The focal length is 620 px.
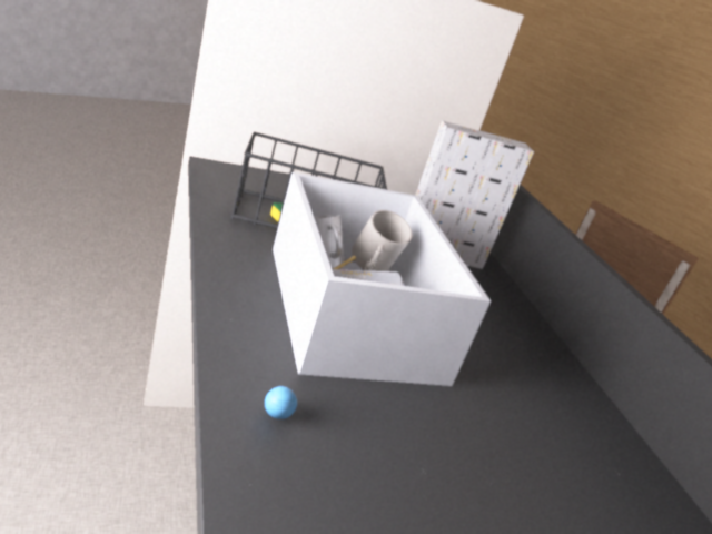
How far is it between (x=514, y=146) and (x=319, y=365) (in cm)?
67.8

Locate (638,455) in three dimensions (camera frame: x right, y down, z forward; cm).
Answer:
(45.6, 30.5, 99.9)

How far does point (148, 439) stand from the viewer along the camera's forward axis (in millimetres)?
1847

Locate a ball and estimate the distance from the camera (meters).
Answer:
(280,403), 0.818 meters

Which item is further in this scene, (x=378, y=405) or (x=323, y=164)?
(x=323, y=164)

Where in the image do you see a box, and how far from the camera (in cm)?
(472, 187), 135.3 cm

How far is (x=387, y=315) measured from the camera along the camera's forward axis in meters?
0.91

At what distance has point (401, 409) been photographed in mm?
931

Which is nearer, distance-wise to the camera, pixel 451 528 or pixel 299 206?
pixel 451 528

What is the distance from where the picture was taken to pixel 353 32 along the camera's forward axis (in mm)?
1508

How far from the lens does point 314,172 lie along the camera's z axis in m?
1.27

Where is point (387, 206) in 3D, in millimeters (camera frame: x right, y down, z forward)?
(64, -122, 1243)

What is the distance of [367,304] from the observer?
0.90m

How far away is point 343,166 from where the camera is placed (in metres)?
1.69

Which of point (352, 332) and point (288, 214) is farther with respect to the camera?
point (288, 214)

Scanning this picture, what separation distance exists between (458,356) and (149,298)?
1755mm

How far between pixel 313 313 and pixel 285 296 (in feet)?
0.64

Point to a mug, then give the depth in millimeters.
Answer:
[378,247], 1105 millimeters

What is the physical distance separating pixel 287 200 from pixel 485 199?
18.01 inches

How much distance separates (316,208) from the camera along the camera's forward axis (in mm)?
1212
